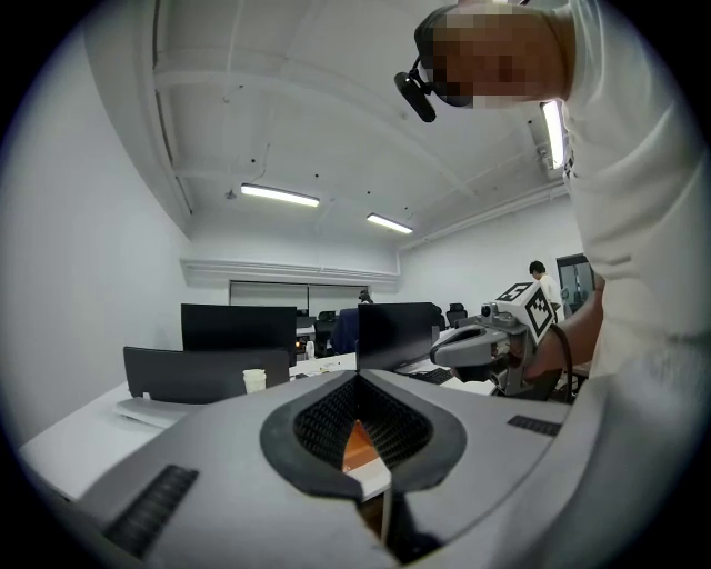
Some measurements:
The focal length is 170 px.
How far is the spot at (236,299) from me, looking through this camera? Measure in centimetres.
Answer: 329.6 cm
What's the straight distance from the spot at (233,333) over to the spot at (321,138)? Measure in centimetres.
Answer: 262.7 cm
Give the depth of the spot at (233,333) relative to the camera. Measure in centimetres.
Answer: 74.8 cm
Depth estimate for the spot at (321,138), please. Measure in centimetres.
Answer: 193.6 cm
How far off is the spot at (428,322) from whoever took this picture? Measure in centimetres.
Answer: 108.0 cm
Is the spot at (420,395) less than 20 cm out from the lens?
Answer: yes
